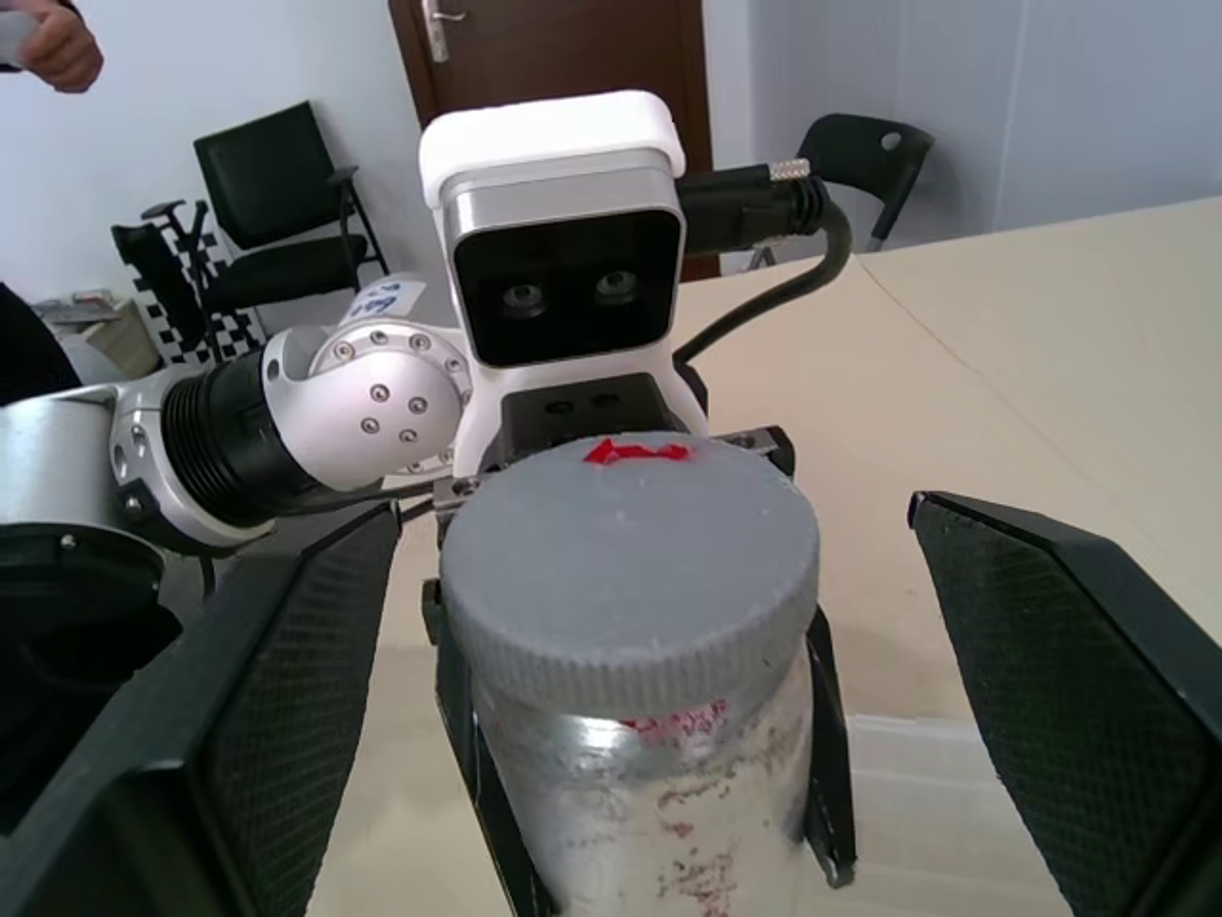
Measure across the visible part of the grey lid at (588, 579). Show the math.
Actual size ≈ 4.2 cm
Edges: (445, 596), (817, 554)
Size in the image = √((817 − 445)² + (596 − 554)²) = 374 px
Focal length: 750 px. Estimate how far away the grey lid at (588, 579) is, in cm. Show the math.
Depth = focal length × actual size / size in the image = 750 × 4.2 / 374 = 8.4 cm
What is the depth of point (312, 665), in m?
0.073
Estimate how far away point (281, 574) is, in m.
0.071
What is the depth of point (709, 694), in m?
0.076
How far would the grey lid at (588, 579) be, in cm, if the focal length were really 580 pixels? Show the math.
Depth = focal length × actual size / size in the image = 580 × 4.2 / 374 = 6.5 cm
